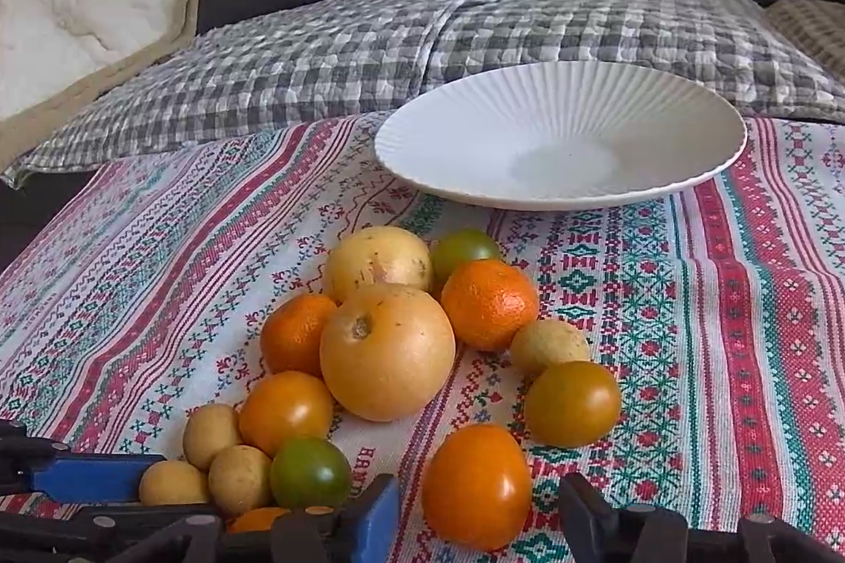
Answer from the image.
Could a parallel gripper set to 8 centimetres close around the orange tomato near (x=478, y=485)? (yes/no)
yes

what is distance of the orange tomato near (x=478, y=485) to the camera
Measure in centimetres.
14.8 centimetres

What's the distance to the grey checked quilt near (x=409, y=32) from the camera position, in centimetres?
41.2 centimetres

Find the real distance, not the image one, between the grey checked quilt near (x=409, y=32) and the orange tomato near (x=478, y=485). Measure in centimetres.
41.9 centimetres

